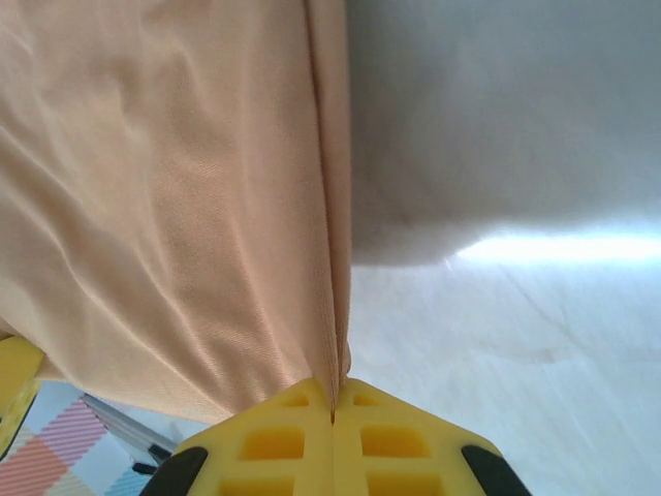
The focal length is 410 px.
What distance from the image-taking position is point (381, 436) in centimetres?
7.1

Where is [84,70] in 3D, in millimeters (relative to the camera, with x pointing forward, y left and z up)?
(134, 81, 60)

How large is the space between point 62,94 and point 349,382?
0.142 m

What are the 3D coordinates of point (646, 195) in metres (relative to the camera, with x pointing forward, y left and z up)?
(0.077, -0.061, 0.010)

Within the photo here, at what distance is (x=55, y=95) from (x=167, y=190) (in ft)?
0.191

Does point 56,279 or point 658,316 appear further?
point 56,279

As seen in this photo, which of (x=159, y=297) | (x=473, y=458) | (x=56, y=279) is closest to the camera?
(x=473, y=458)

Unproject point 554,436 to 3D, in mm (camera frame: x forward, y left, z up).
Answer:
(127, -72, -59)

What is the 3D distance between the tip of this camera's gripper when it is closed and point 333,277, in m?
0.029

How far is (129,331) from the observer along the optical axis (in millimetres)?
170

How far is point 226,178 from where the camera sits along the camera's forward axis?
0.402 feet

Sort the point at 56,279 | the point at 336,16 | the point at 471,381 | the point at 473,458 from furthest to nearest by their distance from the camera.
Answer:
the point at 56,279
the point at 471,381
the point at 336,16
the point at 473,458

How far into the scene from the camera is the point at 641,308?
0.090 meters

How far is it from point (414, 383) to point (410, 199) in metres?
0.078

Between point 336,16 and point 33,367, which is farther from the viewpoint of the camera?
point 33,367

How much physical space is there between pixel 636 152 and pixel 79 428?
815mm

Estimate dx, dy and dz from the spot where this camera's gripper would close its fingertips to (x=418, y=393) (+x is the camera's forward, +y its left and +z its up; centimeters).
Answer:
(6.0, -3.4, -1.9)

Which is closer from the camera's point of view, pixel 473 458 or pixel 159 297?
pixel 473 458

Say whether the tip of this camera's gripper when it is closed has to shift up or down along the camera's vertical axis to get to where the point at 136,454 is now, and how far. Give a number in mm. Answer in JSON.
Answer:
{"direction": "down", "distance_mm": 297}

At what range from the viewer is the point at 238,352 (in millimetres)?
147

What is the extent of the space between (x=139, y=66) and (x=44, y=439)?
72.5 cm

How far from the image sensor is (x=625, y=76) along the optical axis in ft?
0.227

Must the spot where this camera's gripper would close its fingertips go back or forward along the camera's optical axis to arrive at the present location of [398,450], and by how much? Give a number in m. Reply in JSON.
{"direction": "back", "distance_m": 0.021}

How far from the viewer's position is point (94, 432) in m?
0.683

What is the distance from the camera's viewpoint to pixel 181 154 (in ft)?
0.415

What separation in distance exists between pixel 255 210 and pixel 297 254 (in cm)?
2.0

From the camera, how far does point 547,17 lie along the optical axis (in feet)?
0.230
